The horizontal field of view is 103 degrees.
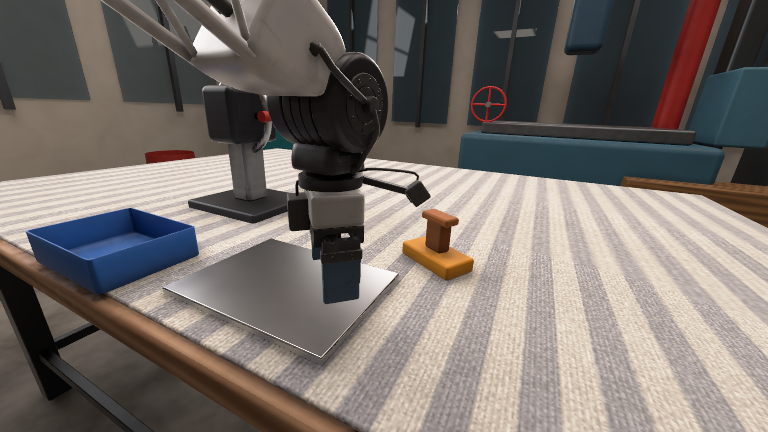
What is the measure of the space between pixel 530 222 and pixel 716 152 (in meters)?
2.090

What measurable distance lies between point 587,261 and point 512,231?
18.1 centimetres

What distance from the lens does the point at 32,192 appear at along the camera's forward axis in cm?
94.3

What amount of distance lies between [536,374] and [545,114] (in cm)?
439.4

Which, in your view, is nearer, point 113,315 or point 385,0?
point 113,315

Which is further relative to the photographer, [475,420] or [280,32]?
[475,420]

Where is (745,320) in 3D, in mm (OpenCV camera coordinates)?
(539, 156, 454)

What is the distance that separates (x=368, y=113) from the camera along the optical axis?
0.937ft

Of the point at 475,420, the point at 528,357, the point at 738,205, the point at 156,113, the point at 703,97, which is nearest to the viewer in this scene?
the point at 475,420

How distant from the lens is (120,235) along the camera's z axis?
649 millimetres

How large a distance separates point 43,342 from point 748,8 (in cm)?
435.4

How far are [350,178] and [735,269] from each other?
0.810 meters

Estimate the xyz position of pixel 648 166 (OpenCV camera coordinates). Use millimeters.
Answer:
(1831, -343, 2109)

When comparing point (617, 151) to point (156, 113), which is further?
point (156, 113)

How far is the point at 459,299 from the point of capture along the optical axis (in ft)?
1.573

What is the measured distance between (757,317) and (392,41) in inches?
197.00

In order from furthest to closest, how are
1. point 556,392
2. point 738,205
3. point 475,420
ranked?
point 738,205, point 556,392, point 475,420

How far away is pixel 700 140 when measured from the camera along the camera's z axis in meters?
2.289

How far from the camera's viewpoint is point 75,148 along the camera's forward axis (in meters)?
3.177

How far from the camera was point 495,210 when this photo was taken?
93.3 centimetres

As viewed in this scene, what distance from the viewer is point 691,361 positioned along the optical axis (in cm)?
37.2

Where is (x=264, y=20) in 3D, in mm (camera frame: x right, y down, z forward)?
(-77, -127, 197)

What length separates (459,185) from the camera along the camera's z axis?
1.240 m
